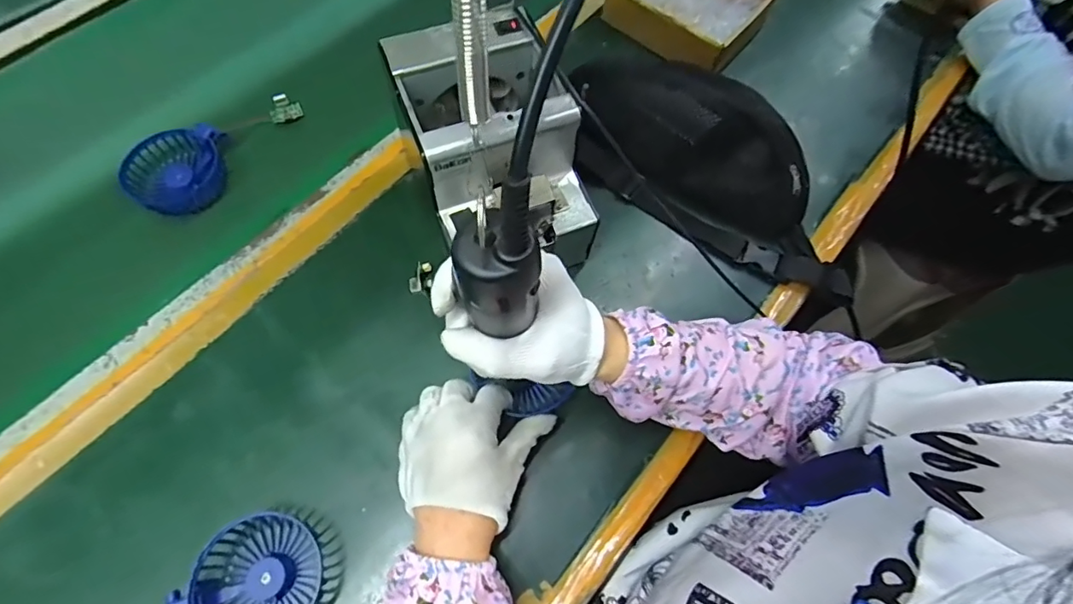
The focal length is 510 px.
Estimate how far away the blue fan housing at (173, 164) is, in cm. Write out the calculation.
Endpoints: (118, 170), (227, 170)
Actual span ~ 10.9 cm
Span in the image = 227 - 118 = 109 px
Distance from the camera = focal length * actual span / span in the image = 510 * 10.9 / 109 = 51.0 cm
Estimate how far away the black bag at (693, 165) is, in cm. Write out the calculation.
Endpoints: (579, 126), (852, 285)
Actual span ~ 31.4 cm
Span in the image = sqrt((852 - 579)**2 + (285 - 126)**2) = 316 px
Distance from the camera = focal length * actual span / span in the image = 510 * 31.4 / 316 = 50.7 cm
